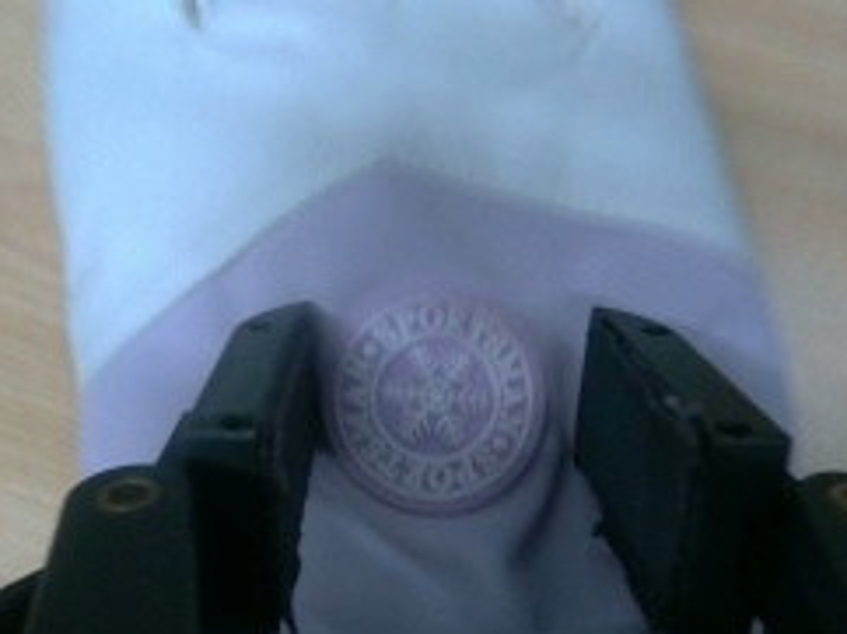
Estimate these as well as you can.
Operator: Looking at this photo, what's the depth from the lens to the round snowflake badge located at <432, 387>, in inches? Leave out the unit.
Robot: 4.1
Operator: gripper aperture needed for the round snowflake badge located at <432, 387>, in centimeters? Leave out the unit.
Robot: 2.8
